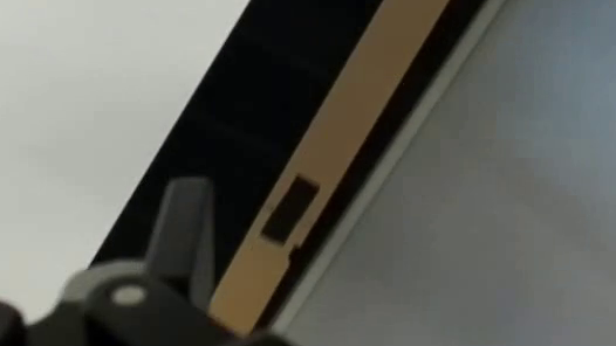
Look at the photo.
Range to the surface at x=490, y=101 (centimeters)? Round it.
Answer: 126
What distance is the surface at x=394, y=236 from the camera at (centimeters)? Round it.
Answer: 131
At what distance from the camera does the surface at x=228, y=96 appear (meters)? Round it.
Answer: 1.29
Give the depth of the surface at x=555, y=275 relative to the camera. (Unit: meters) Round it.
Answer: 1.04
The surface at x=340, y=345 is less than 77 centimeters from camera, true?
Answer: no
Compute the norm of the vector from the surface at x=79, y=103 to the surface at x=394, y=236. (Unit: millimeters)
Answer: 935
